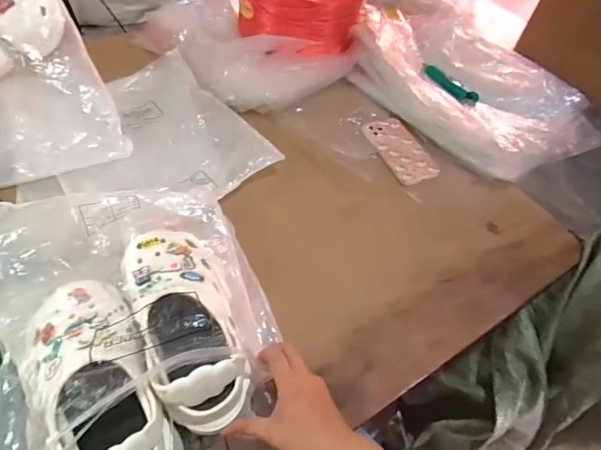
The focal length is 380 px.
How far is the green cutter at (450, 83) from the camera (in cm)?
80.0
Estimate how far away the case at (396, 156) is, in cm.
72.2
